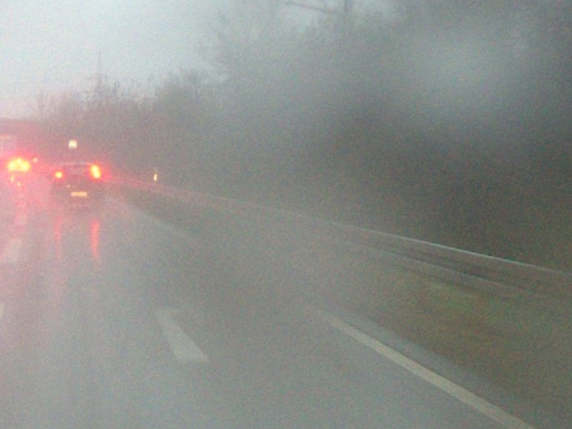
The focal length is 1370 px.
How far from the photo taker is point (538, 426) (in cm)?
850

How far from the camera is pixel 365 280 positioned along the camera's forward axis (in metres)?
18.0

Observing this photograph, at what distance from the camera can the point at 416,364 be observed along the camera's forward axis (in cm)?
1136

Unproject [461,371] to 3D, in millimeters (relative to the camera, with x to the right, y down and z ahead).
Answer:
(1303, 1125, 10628)

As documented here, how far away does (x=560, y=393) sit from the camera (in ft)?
31.6

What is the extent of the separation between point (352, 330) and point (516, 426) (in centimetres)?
480

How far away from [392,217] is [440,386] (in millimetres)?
32530

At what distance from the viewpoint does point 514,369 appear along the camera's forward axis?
10.5 metres

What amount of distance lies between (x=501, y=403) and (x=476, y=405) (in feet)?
0.55

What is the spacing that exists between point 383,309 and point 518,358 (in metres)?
4.13

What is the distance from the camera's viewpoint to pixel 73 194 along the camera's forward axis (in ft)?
135

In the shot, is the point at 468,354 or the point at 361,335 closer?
the point at 468,354

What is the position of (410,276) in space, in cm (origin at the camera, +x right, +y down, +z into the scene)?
(183, 87, 2074)

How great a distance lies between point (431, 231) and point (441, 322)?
26069 mm

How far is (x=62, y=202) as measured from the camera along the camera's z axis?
41.2m

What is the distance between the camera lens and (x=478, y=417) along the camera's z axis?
9.11 metres

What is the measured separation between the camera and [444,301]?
16.7 m

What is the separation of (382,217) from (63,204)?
9.75 metres

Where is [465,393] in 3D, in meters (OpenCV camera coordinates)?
(1.20, 1.16, 9.60)
